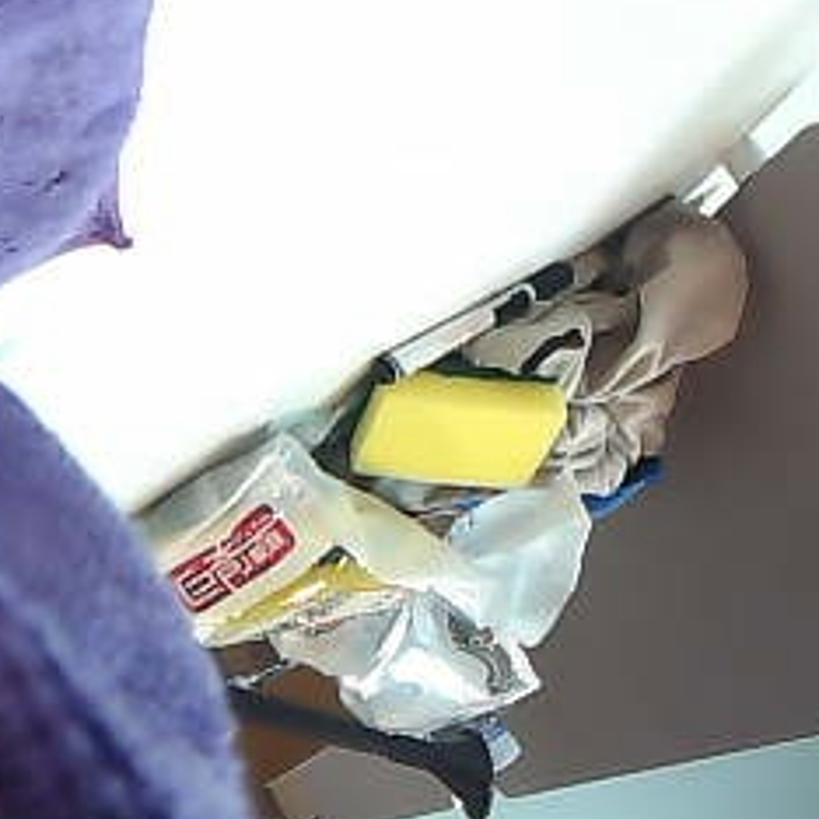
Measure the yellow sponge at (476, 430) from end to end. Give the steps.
Actual size ≈ 11.1 cm
Opposite edges: (360, 422), (559, 437)
Size in the image = sqrt((559 - 360)^2 + (437 - 422)^2) = 200 px
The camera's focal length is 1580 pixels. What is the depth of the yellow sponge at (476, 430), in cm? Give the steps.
Distance from the camera = focal length * actual size / size in the image = 1580 * 11.1 / 200 = 87.7 cm
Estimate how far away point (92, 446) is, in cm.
62.0
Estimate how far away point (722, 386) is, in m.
1.00
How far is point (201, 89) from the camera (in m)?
0.36
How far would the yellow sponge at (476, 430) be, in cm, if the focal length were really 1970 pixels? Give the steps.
Distance from the camera = focal length * actual size / size in the image = 1970 * 11.1 / 200 = 109.3 cm
